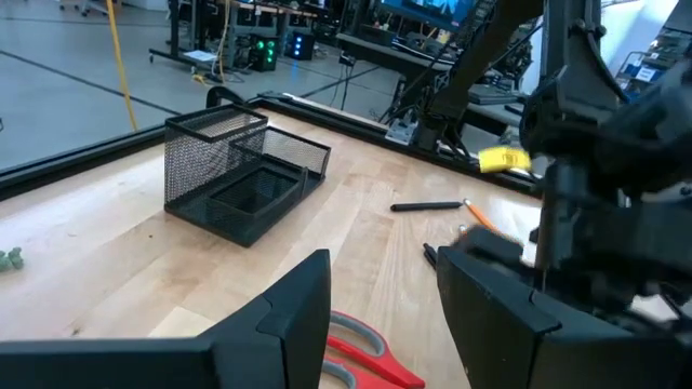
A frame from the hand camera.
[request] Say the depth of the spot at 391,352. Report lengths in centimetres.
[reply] Somewhere near 27.8 centimetres.
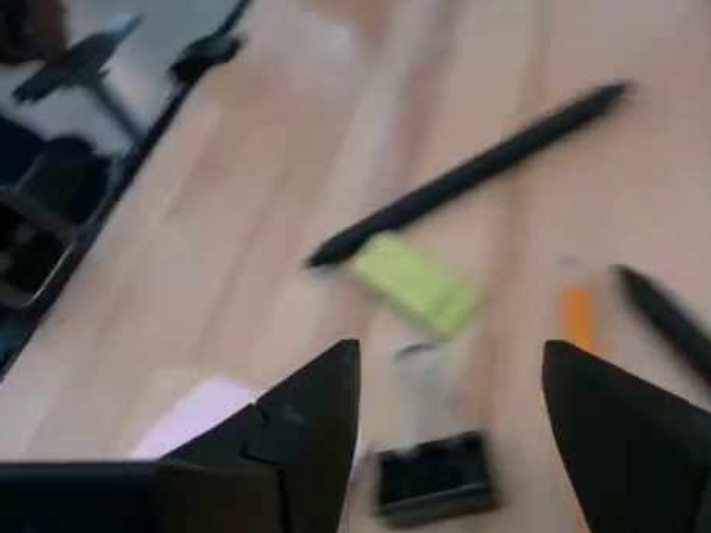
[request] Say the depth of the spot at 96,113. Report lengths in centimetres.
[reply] Somewhere near 38.6 centimetres.
